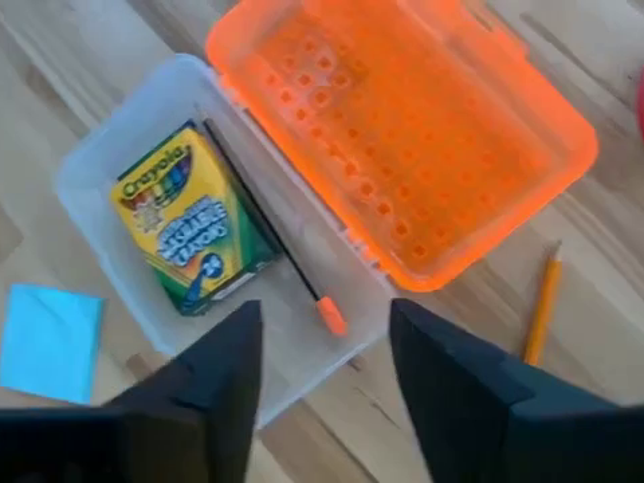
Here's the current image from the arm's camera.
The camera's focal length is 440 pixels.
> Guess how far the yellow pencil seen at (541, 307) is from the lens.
Somewhere near 26.3 centimetres.
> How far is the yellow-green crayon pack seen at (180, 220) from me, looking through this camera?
I'd estimate 26.6 centimetres.
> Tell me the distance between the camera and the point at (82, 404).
Estimated at 28.9 centimetres.
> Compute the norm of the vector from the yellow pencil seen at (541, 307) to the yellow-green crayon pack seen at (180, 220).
Around 22.3 centimetres.
